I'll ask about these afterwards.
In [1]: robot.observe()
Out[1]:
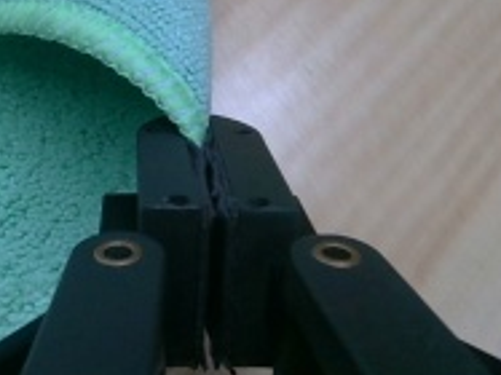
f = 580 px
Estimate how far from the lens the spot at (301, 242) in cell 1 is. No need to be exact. The camera is 80 millimeters from the spot at (301, 242) in cell 1.
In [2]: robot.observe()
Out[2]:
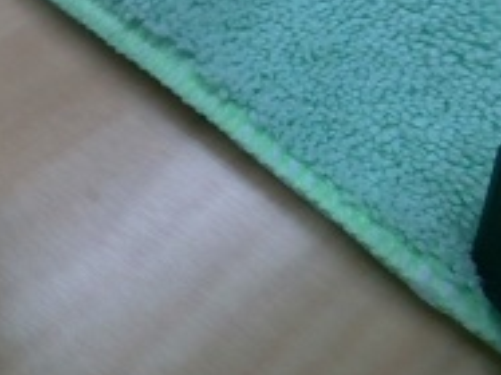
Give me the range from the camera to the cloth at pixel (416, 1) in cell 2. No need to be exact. It's 125 millimeters away.
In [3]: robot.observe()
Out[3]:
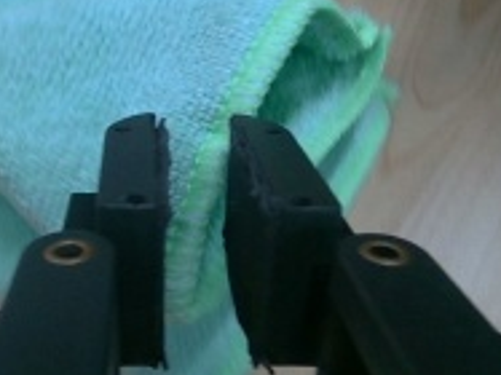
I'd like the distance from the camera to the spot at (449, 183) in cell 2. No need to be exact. The spot at (449, 183) in cell 2 sits about 101 millimeters away.
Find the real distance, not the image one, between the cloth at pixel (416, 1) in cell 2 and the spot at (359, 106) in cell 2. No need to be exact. About 28 millimeters apart.
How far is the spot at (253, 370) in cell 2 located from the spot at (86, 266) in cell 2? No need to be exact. About 33 millimeters apart.
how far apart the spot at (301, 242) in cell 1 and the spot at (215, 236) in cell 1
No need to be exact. Roughly 13 millimeters.
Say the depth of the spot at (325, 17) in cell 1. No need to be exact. About 157 millimeters from the camera.
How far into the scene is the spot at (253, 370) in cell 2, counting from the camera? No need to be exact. It's roughly 95 millimeters from the lens.
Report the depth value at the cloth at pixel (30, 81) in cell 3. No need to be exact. Approximately 119 millimeters.
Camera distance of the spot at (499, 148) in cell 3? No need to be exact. About 213 millimeters.
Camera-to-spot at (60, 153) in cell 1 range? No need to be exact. Looks like 112 millimeters.
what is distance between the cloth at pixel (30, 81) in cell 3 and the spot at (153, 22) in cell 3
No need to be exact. It comes to 29 millimeters.
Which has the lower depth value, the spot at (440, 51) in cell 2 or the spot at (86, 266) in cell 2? The spot at (86, 266) in cell 2 is nearer the lens.
